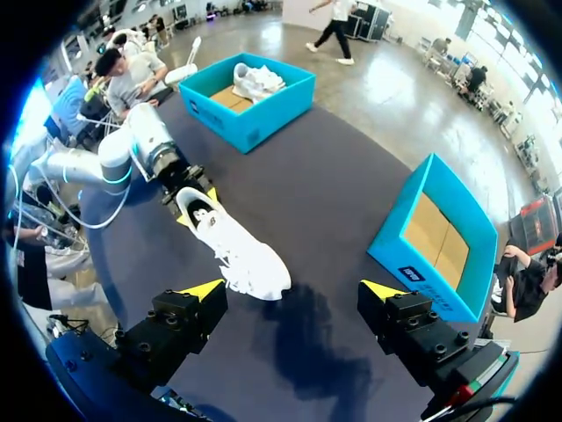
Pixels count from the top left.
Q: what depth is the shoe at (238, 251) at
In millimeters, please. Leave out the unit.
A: 314
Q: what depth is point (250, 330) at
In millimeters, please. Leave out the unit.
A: 338
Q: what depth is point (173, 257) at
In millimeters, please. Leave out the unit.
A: 377
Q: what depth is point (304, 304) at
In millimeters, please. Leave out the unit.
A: 366
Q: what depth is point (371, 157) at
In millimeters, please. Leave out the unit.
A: 514
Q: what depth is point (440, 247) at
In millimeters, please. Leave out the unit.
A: 423
